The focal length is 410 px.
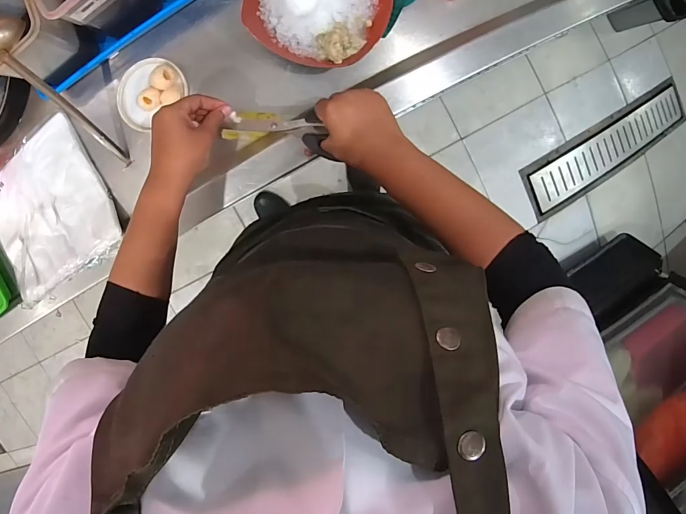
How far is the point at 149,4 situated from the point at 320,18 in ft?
0.78

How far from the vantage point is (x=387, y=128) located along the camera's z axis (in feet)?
1.34

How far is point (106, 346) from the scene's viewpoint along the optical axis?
356 mm

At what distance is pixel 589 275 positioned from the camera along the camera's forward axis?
5.183ft

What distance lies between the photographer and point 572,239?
1.39 m

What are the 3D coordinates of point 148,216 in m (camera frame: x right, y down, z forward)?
(-0.188, -0.039, 0.367)

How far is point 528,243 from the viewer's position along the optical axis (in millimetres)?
372

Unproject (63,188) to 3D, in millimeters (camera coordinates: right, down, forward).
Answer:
(-411, -103, 503)

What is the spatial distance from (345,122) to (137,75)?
308 millimetres

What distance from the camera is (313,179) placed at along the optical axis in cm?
135.1

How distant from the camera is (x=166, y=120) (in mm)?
376

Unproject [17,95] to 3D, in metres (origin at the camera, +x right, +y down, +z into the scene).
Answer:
(-0.503, -0.262, 0.463)

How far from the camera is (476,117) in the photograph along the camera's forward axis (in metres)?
1.31

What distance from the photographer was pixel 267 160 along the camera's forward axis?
1.636ft
